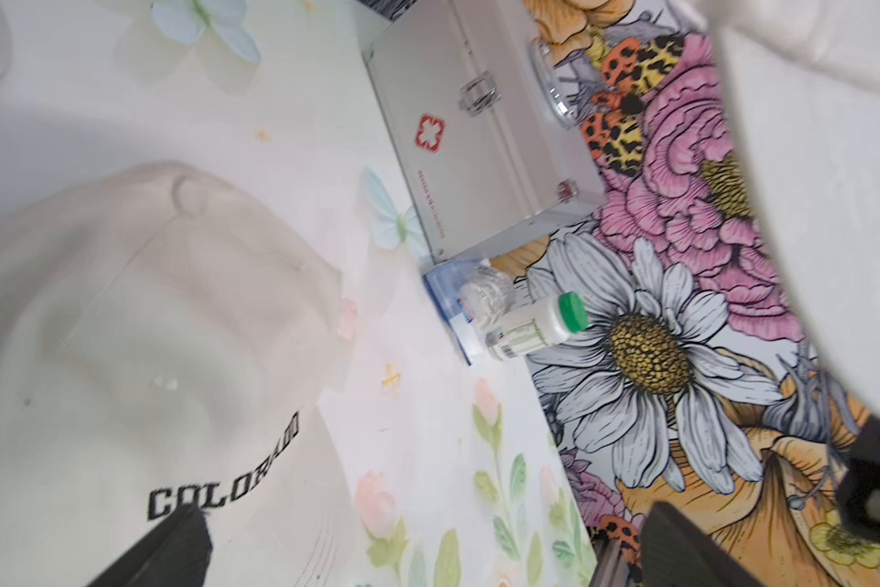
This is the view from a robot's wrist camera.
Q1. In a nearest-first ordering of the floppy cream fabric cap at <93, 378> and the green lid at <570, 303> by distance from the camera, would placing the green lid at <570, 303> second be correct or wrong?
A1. Correct.

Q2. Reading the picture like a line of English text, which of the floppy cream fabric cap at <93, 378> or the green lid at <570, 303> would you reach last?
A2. The green lid.

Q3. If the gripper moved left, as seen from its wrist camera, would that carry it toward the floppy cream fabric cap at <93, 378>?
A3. Yes.

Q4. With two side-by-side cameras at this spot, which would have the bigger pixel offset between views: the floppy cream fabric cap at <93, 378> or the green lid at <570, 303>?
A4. The floppy cream fabric cap.

